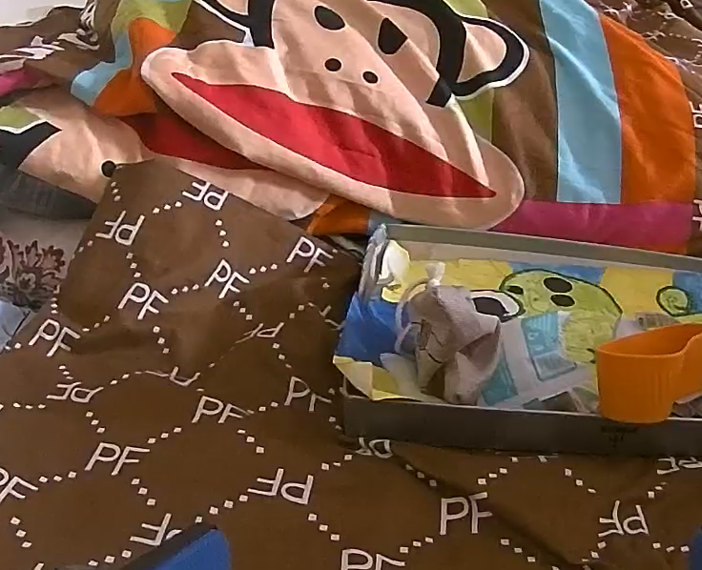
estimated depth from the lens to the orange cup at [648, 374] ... 383 mm
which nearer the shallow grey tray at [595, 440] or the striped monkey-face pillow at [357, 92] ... the shallow grey tray
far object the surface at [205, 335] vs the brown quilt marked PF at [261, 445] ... the surface at [205, 335]
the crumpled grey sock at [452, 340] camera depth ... 402 mm
